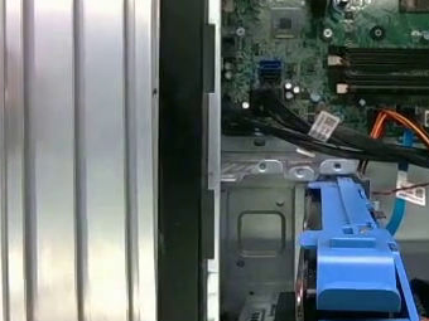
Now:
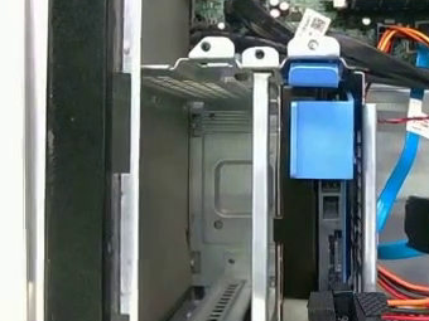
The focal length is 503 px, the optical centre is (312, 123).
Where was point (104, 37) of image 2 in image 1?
[197, 167]
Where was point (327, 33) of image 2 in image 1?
[336, 126]
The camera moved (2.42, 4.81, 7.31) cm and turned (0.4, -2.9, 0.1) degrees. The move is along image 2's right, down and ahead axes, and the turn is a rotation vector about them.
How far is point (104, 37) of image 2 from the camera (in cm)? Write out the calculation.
Same point in image 1: (197, 167)
Lens distortion: small
Without the rotation = (197, 167) rotated by (-0.4, 2.9, -0.1) degrees = (224, 170)
Parallax in y = 170 - 37 = 133 px
Pixels from centre = 170 - 123 = 47 px
Depth = (focal length × move down - pixels from centre × move ahead) / parallax = (503 × 4.81 - 47 × 7.31) / 133 = (2419.43 - 343.57) / 133 = 2075.86 / 133 = 15.6 cm
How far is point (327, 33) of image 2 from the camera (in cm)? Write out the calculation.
Same point in image 1: (336, 126)
Lens distortion: small
Without the rotation = (336, 126) rotated by (-0.4, 2.9, -0.1) degrees = (362, 129)
Parallax in y = 129 - 33 = 96 px
Pixels from centre = 129 - 123 = 6 px
Depth = (focal length × move down - pixels from centre × move ahead) / parallax = (503 × 4.81 - 6 × 7.31) / 96 = (2419.43 - 43.86) / 96 = 2375.57 / 96 = 24.7 cm
